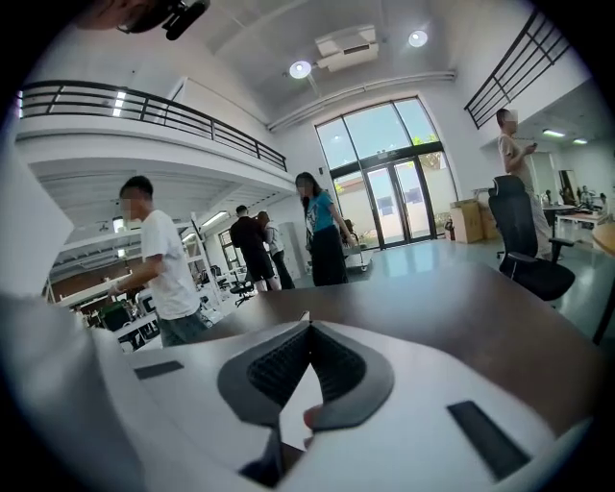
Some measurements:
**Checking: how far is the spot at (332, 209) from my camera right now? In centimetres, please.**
151 centimeters

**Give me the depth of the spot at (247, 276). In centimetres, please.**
377 centimeters

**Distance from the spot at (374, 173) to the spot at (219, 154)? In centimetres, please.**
385 centimeters

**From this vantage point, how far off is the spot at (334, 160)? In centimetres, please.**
396 centimeters

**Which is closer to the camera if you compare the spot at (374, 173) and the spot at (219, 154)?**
The spot at (219, 154)

